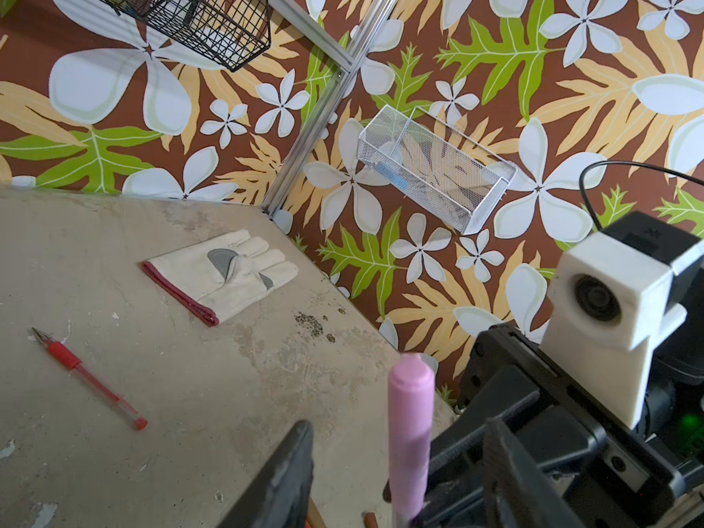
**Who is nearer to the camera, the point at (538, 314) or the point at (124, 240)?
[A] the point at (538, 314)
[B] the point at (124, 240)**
B

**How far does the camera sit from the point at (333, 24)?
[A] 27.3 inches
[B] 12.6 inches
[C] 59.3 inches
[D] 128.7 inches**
A

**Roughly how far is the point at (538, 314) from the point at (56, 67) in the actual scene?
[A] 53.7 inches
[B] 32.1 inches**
B

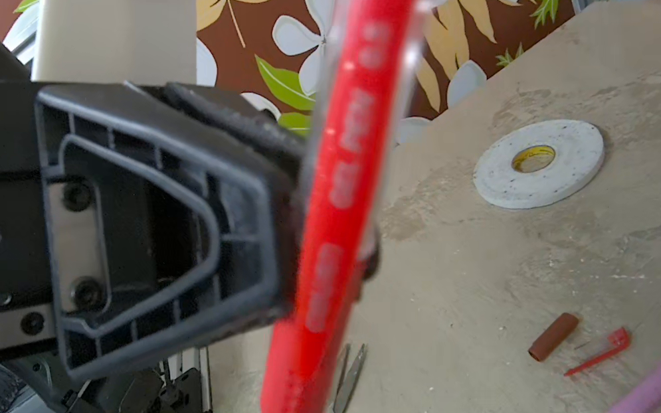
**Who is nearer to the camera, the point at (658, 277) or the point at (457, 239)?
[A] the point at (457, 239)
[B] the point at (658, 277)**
B

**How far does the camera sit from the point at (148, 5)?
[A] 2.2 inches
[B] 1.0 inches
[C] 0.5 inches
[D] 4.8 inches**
D

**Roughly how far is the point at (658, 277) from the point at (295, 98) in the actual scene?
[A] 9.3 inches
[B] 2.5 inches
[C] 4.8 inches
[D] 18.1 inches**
D

